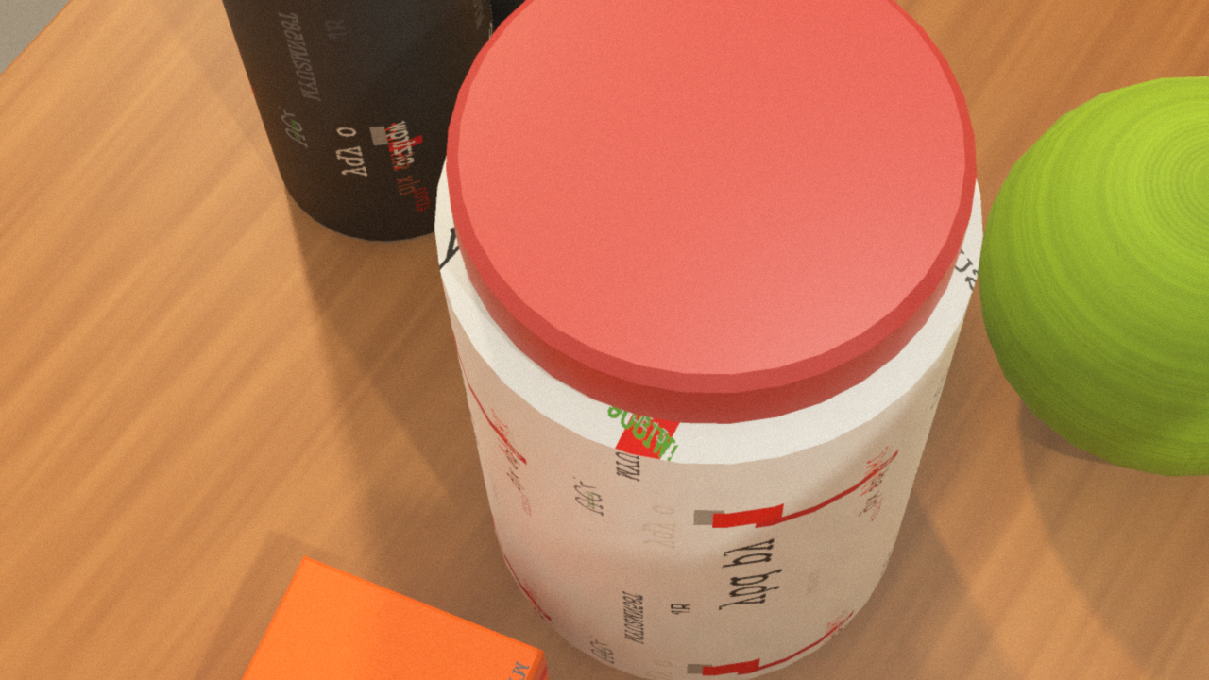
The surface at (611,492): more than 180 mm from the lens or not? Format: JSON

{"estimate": true}

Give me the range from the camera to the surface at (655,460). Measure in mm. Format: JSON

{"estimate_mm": 299}

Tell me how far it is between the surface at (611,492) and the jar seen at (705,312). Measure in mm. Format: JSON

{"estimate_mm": 43}

